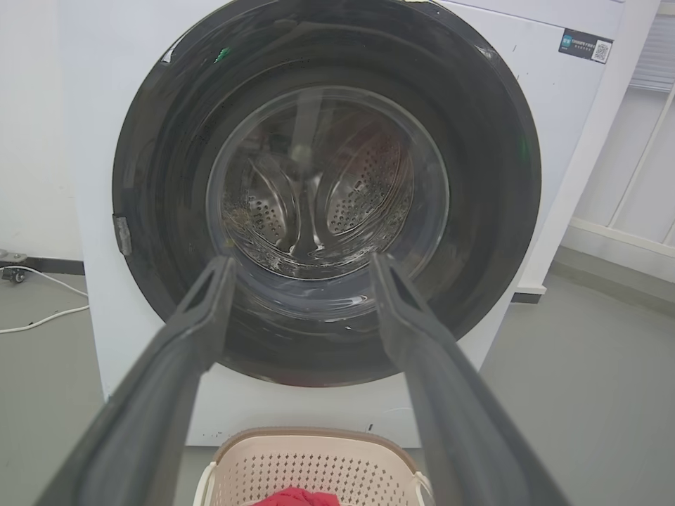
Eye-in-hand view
Input: Which object has the greater depth, the white washing machine at (95, 140) or the spot at pixel (370, 219)? Reply in plain English.
Output: The spot at pixel (370, 219) is further away.
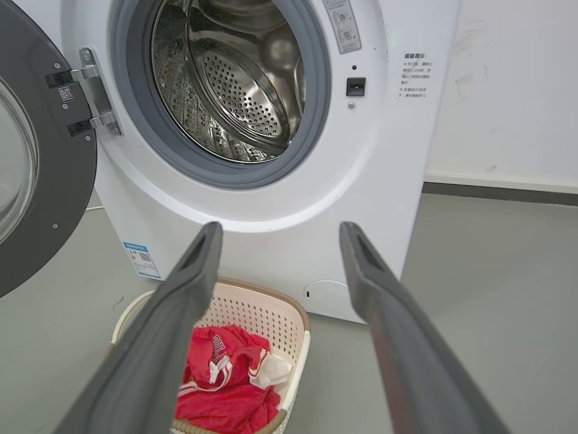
Input: Which object has the greater depth, the white wall at (542, 90) or the metal hinge at (94, 96)? Reply in plain English.
Output: The white wall is further away.
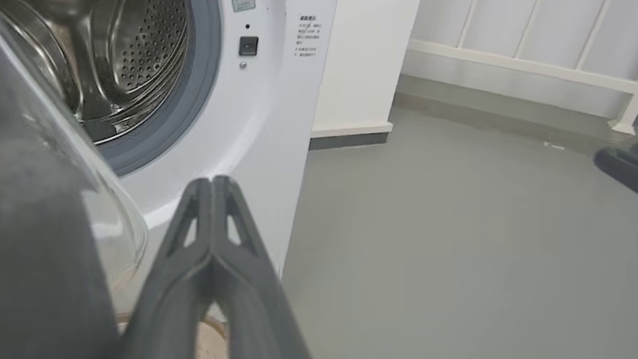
Input: Which object has the greater depth, the spot at pixel (583, 170) or the spot at pixel (559, 135)? Reply in plain English.
Output: The spot at pixel (559, 135) is further away.
